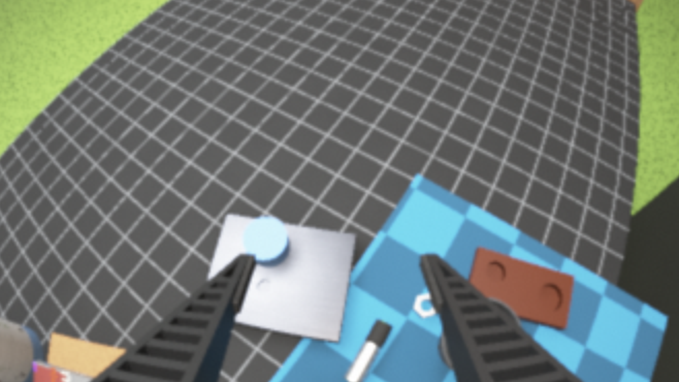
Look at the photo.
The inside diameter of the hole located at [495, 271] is 0.018 metres.
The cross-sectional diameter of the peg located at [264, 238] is 0.033 metres.
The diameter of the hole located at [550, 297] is 0.023 metres.
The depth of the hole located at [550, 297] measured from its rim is 0.007 metres.
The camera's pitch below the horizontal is 62 degrees.
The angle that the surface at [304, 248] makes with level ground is 0 degrees.
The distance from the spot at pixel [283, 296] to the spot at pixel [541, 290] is 0.207 metres.
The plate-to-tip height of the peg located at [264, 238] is 0.019 metres.
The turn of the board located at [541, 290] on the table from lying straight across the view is 21 degrees.
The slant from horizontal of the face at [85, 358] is 0 degrees.
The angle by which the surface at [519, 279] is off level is 0 degrees.
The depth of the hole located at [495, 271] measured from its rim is 0.006 metres.
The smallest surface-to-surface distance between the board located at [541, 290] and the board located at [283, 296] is 0.090 metres.
